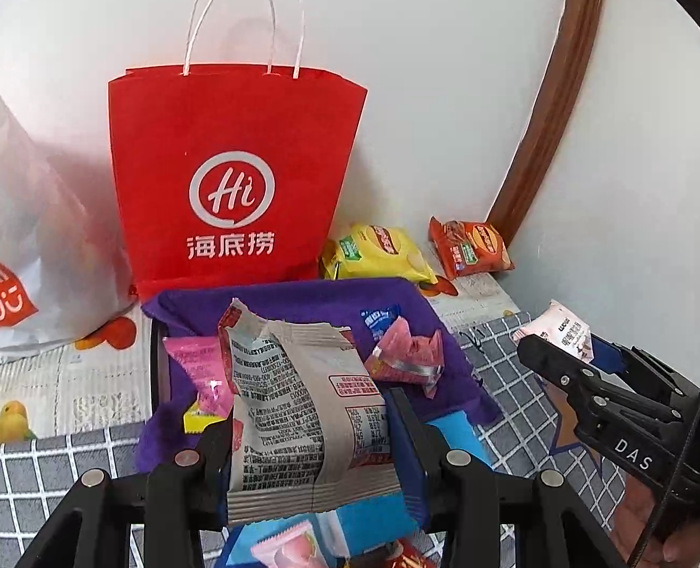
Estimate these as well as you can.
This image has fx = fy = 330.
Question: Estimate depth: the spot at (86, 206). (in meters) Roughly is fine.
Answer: 0.31 meters

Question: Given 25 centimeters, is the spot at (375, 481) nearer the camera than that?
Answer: Yep

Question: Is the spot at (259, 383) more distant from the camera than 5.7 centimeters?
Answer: Yep

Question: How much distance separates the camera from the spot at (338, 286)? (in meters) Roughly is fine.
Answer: 0.42 meters

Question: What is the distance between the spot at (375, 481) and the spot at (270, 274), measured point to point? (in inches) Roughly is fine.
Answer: 12 inches

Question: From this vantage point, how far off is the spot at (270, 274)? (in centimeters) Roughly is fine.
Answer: 38 centimeters

